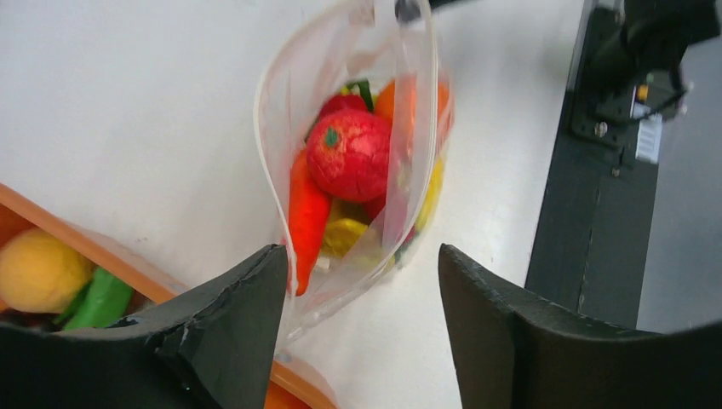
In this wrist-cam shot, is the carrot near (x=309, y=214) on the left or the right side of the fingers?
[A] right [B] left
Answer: B
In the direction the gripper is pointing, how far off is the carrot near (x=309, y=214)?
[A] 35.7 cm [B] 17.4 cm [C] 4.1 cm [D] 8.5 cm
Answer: D
